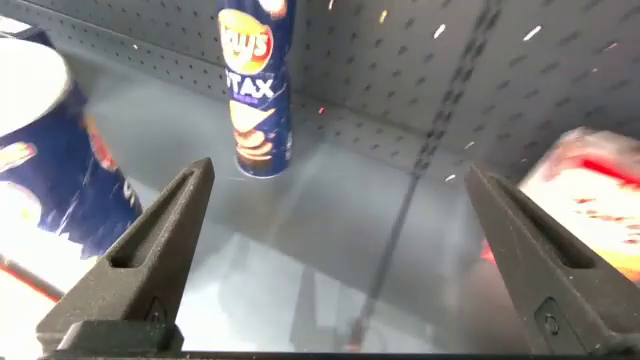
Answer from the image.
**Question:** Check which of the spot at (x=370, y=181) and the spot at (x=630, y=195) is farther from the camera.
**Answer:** spot at (x=370, y=181)

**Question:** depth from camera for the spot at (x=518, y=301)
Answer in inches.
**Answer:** 4

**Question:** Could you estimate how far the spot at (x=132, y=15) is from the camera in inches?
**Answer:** 16

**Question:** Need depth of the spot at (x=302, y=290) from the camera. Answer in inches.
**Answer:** 12

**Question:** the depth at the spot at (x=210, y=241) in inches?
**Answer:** 13

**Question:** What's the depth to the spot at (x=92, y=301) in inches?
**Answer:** 3

